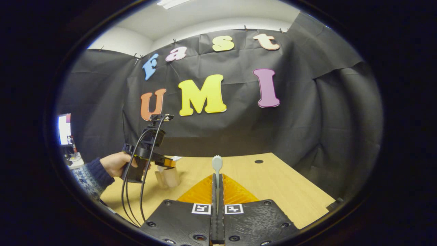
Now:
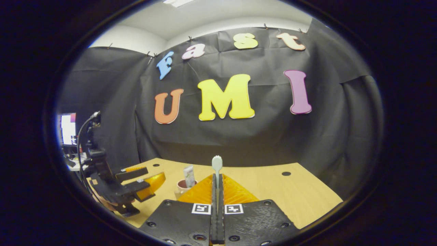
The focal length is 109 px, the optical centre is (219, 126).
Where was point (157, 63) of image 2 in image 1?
[143, 65]
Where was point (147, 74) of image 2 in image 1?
[133, 75]
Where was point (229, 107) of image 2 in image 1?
[204, 104]
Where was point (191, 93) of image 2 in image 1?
[173, 92]
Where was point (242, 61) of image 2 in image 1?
[218, 62]
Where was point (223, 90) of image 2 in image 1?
[200, 89]
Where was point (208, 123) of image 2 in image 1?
[187, 117]
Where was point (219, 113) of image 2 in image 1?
[196, 109]
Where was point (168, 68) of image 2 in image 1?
[153, 69]
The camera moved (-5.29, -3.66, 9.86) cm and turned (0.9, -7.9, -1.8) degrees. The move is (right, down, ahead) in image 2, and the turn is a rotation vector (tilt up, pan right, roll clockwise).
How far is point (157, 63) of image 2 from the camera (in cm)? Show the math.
Same point in image 1: (143, 65)
Lens distortion: too large to triangulate
Depth ≈ 92.1 cm
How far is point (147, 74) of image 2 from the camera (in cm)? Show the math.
Same point in image 1: (133, 75)
Lens distortion: too large to triangulate
Depth ≈ 94.9 cm
